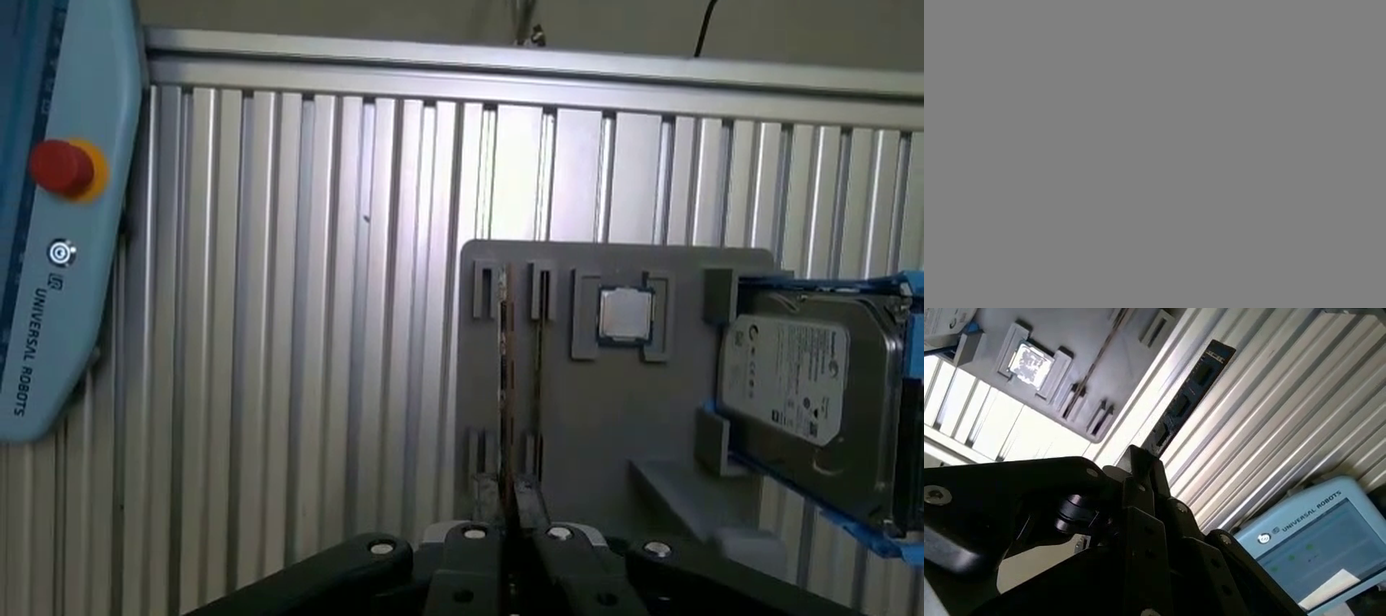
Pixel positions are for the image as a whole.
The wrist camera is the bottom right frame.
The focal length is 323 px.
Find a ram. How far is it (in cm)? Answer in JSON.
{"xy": [1191, 392], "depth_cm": 14.4}
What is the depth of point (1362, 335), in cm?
33.0
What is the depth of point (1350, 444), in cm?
39.0
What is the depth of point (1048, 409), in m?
0.36
